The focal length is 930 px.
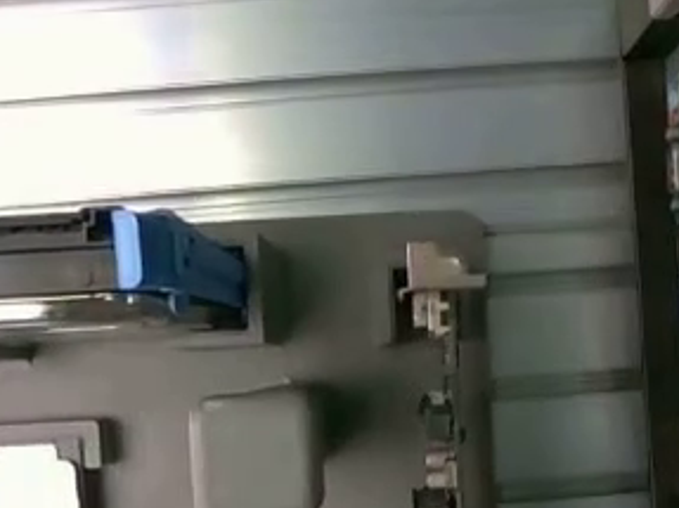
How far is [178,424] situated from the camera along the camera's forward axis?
13.79 inches

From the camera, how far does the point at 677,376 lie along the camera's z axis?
1.073 feet

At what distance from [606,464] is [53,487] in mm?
205

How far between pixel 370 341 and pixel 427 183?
6.4 cm

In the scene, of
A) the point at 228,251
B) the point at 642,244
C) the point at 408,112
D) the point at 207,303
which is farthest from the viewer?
the point at 408,112

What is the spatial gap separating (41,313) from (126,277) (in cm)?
2.8

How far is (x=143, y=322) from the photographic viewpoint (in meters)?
0.248

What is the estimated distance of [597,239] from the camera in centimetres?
34.9

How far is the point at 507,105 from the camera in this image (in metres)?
0.358

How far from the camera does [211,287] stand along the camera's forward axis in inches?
10.41

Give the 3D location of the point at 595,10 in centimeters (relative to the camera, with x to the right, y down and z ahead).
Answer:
(9.6, -9.1, 35.7)

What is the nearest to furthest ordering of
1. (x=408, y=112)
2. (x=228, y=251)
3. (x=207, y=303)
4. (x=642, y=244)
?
(x=207, y=303) → (x=228, y=251) → (x=642, y=244) → (x=408, y=112)

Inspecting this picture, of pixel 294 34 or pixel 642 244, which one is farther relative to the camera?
pixel 294 34

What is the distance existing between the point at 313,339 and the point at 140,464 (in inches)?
3.17

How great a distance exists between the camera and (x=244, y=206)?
1.190 feet

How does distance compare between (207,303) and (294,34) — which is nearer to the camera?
(207,303)

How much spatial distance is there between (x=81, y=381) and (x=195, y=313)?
0.108 meters

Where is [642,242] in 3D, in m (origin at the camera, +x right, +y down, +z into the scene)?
(0.110, -0.004, 0.335)

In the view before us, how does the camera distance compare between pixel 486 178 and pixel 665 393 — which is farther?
pixel 486 178

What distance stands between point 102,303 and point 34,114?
18.4cm

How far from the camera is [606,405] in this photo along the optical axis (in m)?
0.343

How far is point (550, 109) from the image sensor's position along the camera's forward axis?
14.00 inches

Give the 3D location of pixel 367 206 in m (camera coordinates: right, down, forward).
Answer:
(0.011, -0.017, 0.359)
